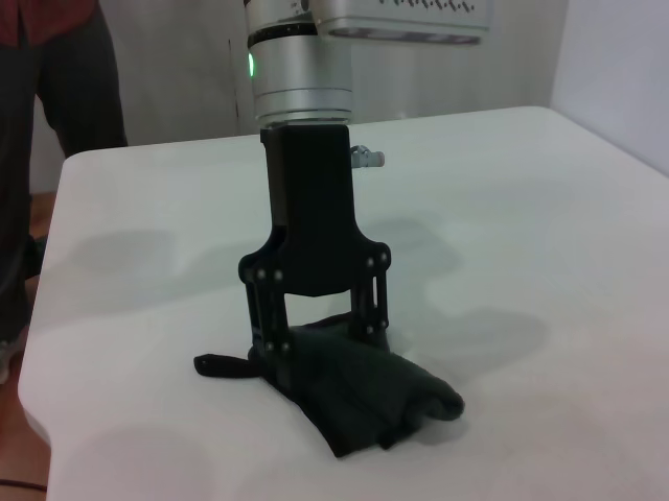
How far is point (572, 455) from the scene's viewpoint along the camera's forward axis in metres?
0.345

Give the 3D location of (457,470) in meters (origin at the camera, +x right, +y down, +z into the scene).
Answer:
(0.061, 0.115, 0.337)

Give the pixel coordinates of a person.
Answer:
(52,103)

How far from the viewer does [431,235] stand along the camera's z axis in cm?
54.2

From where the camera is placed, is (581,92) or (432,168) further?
(581,92)

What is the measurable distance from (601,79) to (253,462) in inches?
23.21

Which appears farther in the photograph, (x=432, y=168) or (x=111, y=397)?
(x=432, y=168)

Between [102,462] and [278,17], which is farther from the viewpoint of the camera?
[102,462]

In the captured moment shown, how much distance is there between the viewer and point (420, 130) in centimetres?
73.7

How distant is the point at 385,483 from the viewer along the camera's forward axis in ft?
1.081

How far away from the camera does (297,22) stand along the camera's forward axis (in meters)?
0.297

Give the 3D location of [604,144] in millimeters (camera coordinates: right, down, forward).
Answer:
(291, -120, 707)

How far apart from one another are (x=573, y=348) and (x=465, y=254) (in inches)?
4.92

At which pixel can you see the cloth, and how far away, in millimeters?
(376, 401), 344 millimeters

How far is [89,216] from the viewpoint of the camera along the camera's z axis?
57.2cm

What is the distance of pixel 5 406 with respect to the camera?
1.349 m

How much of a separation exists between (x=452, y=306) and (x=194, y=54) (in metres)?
1.483

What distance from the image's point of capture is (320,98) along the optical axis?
30.8cm

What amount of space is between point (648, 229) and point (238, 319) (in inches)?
14.23
